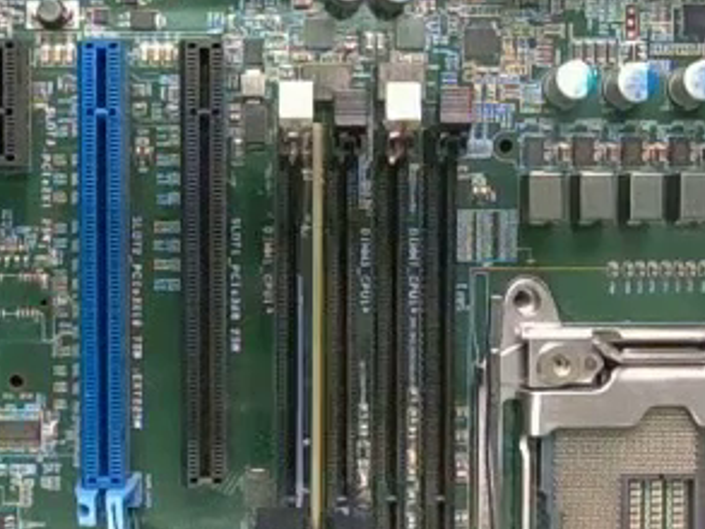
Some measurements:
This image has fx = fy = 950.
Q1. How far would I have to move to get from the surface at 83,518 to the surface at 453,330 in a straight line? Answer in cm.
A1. 8.4

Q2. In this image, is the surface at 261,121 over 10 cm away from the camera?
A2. yes

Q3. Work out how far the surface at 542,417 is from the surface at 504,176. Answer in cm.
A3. 5.0

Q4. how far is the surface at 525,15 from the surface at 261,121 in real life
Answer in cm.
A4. 6.0

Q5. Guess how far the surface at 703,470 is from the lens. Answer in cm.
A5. 20.7

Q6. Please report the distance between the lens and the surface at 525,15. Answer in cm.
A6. 20.2

